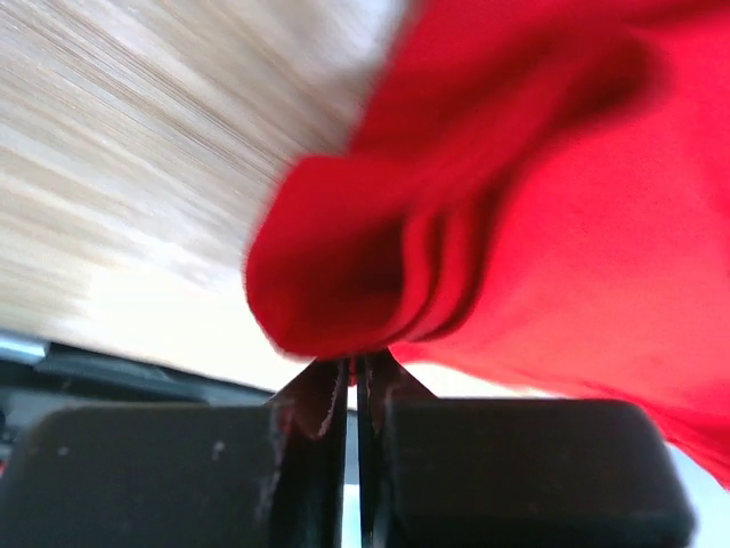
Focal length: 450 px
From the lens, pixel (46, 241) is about 0.108 m away.
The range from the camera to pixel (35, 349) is 0.142 m.
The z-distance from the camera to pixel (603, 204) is 0.124 m.
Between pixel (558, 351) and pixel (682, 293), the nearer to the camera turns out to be pixel (682, 293).
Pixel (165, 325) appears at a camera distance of 0.146 m.
